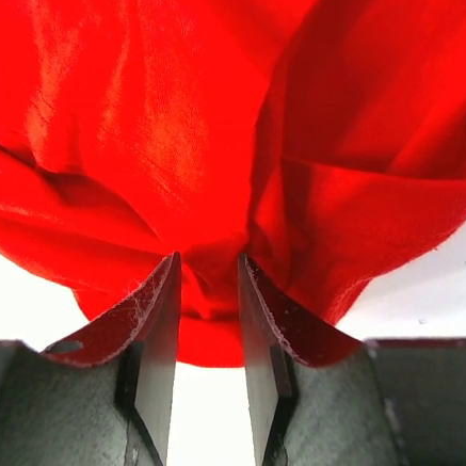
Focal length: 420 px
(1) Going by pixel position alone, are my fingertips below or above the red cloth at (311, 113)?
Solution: Below.
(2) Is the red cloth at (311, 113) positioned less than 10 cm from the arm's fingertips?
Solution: Yes.
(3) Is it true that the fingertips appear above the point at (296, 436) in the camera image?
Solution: Yes.
